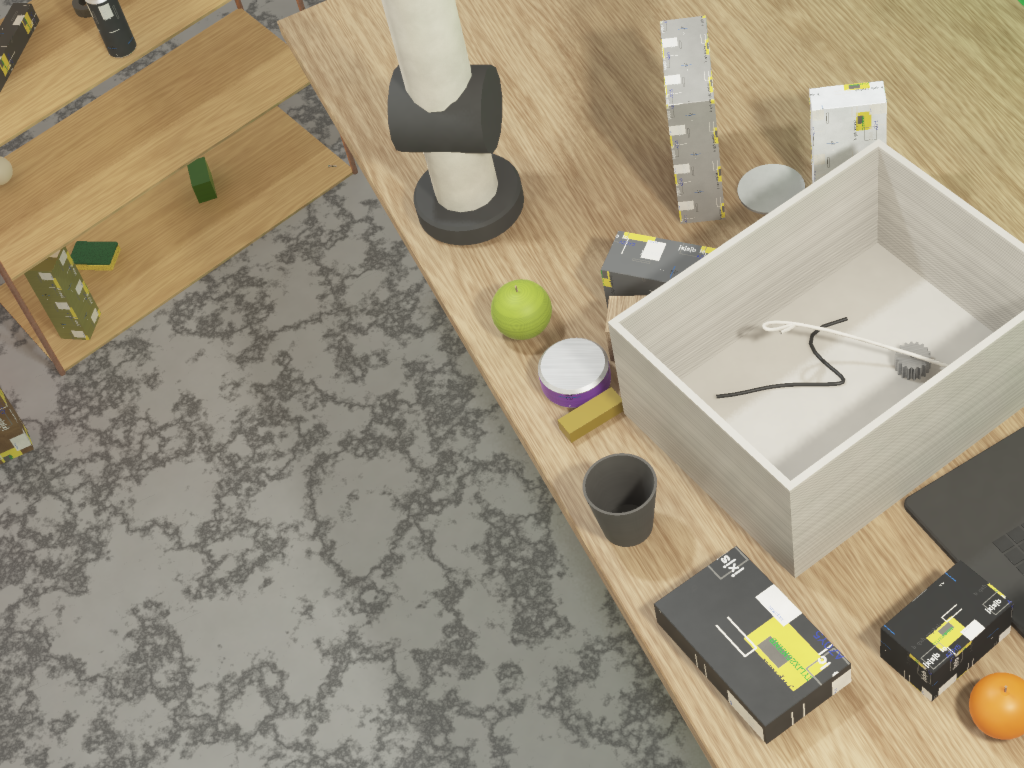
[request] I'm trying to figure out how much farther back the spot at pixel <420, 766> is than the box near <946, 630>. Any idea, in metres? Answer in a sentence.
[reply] Compared with the box near <946, 630>, the spot at pixel <420, 766> is farther from the lens by 1.08 metres.
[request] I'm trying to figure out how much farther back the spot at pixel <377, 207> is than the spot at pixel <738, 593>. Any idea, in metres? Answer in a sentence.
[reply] Compared with the spot at pixel <738, 593>, the spot at pixel <377, 207> is farther from the lens by 1.78 metres.
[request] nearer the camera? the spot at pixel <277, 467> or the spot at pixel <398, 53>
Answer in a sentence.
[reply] Looking at the spot at pixel <277, 467> and the spot at pixel <398, 53>, what sits nearer the lens is the spot at pixel <398, 53>.
